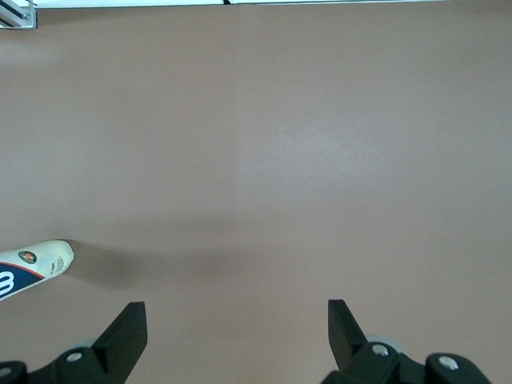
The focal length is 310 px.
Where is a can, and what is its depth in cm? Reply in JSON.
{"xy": [36, 262], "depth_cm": 50.4}
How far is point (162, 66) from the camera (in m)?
0.62
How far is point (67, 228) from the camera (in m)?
0.64
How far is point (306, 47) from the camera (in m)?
0.61
